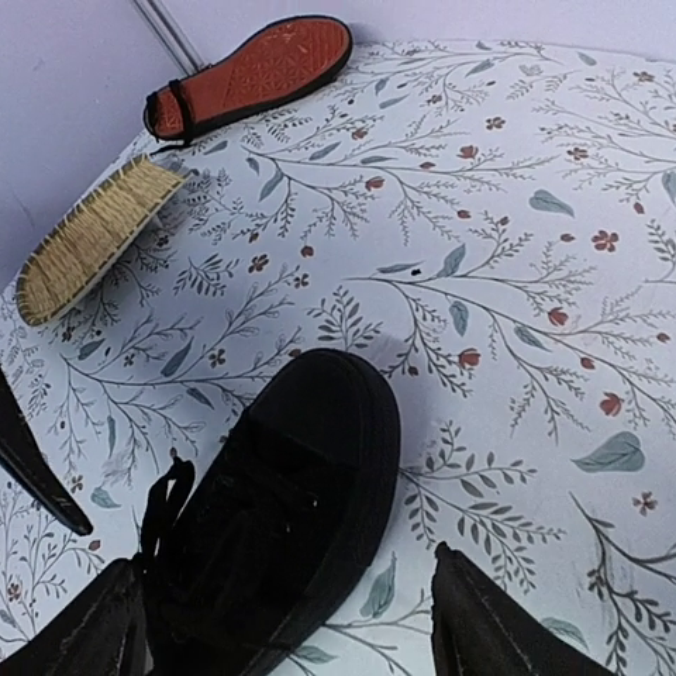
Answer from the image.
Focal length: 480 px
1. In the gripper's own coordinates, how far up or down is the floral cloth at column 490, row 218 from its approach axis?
3.7cm up
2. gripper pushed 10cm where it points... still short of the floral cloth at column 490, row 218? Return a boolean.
true
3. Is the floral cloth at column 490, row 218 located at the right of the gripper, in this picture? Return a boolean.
true
